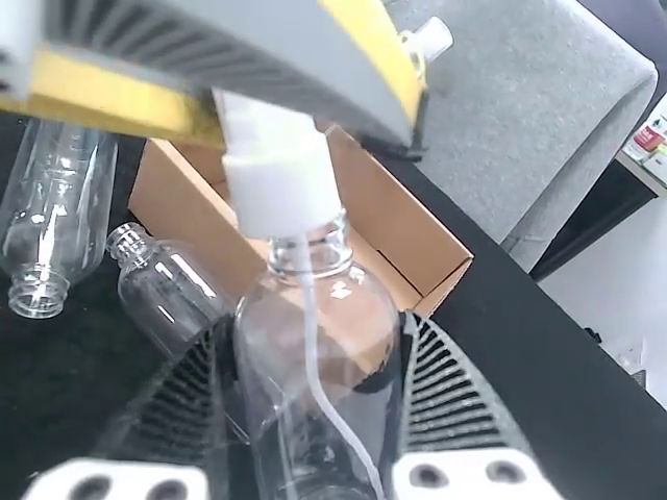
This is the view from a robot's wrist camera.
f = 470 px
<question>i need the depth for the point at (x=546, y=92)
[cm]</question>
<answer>46.0 centimeters.</answer>
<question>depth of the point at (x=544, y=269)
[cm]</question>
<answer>132.4 centimeters.</answer>
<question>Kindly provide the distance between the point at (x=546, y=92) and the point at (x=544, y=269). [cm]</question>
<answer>97.4 centimeters.</answer>
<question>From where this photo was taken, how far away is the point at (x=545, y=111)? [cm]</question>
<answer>46.4 centimeters.</answer>
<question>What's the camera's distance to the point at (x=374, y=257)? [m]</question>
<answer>0.340 meters.</answer>
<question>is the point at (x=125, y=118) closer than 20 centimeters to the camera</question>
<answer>Yes.</answer>
